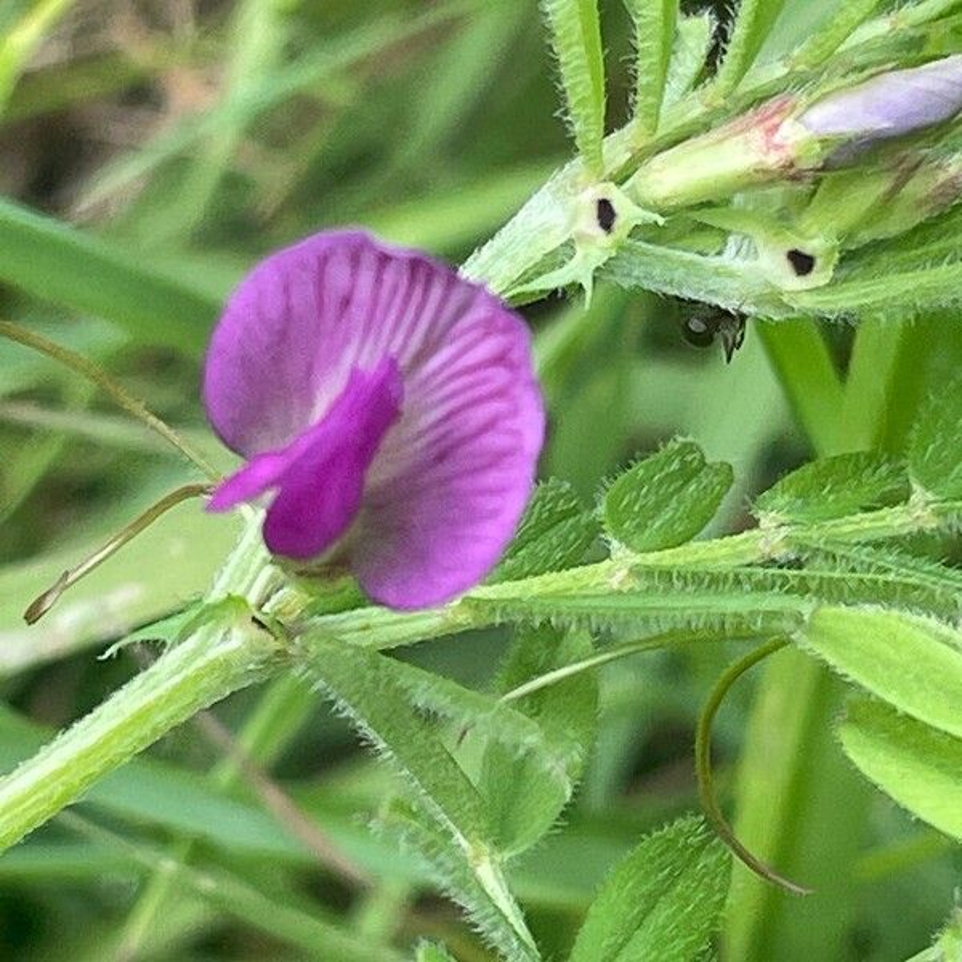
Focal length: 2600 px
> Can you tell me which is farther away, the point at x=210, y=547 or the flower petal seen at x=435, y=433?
The point at x=210, y=547, by depth.
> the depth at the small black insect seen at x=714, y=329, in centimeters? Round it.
I'd estimate 13 centimeters.
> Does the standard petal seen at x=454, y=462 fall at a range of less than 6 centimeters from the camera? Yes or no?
No.
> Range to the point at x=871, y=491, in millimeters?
It's 126 millimeters away.
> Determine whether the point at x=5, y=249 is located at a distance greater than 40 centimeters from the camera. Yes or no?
No.
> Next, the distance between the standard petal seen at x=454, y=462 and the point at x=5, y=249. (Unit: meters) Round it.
Somewhere around 0.06 meters.
